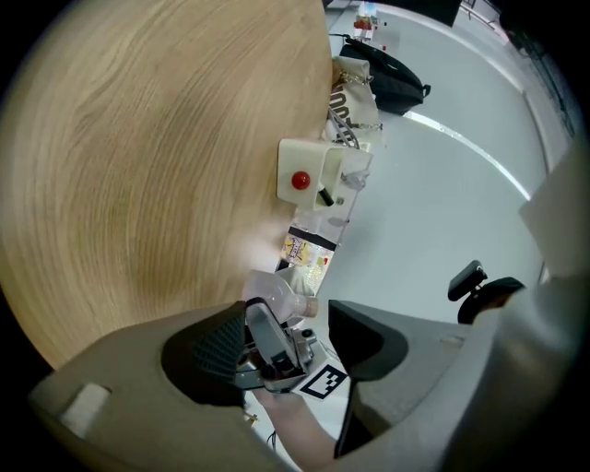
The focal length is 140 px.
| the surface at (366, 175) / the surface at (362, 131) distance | 8.6 inches |
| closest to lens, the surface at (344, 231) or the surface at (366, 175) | the surface at (366, 175) |
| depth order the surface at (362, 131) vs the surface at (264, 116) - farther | the surface at (362, 131) |
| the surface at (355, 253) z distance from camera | 23.6 inches |
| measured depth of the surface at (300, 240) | 21.2 inches |
